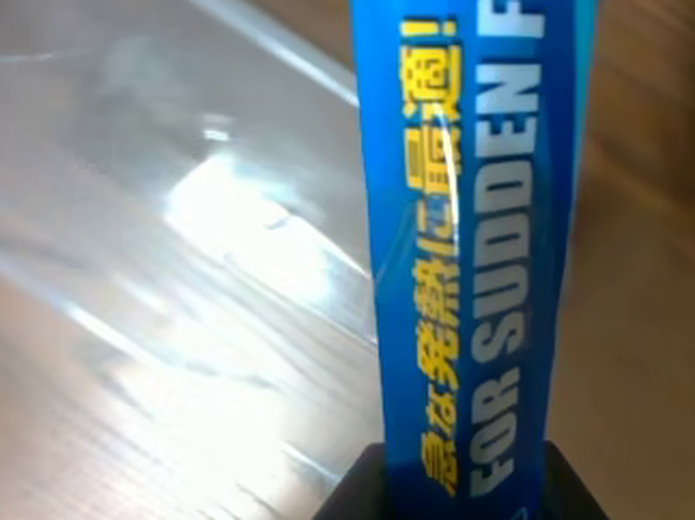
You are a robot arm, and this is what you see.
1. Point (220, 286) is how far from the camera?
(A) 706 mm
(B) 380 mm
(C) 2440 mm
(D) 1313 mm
B
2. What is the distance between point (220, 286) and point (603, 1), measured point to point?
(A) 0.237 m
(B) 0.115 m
A
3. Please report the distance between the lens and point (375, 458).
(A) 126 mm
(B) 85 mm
B
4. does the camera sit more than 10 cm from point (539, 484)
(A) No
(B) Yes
A
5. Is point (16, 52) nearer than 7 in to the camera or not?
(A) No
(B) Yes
A
